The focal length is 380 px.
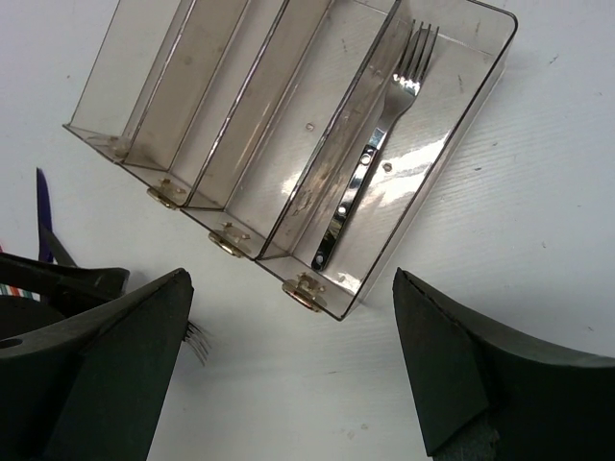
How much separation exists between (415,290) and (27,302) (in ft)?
0.714

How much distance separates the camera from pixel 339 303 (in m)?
0.303

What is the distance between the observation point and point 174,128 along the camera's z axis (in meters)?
0.379

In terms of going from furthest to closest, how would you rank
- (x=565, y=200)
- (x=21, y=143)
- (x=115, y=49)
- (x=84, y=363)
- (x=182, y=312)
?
(x=21, y=143) > (x=115, y=49) > (x=565, y=200) > (x=182, y=312) > (x=84, y=363)

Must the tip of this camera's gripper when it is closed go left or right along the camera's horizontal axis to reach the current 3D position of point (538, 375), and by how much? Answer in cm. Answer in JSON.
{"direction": "right", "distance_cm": 4.1}

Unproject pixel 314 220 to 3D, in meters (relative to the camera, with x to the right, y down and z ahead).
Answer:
(0.006, -0.014, 0.334)

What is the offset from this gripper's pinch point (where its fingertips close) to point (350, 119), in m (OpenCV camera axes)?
(0.039, -0.106, 0.139)

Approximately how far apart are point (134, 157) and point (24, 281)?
0.453ft

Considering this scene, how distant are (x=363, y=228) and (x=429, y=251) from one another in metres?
0.056

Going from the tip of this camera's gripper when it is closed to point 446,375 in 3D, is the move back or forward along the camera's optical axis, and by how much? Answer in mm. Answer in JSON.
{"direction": "back", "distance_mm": 55}

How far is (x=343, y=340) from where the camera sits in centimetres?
33.1

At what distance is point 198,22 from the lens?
31.7 centimetres

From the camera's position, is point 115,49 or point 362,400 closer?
point 362,400

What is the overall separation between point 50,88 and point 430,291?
1.703 feet

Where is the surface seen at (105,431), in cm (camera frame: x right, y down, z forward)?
(-4.7, 4.6, 8.7)

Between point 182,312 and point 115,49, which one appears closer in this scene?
point 182,312

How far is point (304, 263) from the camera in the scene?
339mm

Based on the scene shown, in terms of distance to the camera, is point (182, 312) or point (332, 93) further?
point (332, 93)

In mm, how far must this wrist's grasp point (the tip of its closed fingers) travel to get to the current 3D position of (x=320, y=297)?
152

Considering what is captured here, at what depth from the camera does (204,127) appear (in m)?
0.373

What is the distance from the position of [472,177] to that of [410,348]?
0.208 m

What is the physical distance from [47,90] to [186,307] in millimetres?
456

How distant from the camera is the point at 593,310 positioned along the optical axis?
0.872ft

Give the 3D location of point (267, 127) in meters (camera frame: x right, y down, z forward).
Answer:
(-0.037, -0.101, 0.349)

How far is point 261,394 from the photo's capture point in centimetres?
36.0

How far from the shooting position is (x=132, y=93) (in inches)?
15.89

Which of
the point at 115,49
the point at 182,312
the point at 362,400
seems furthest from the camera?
the point at 115,49
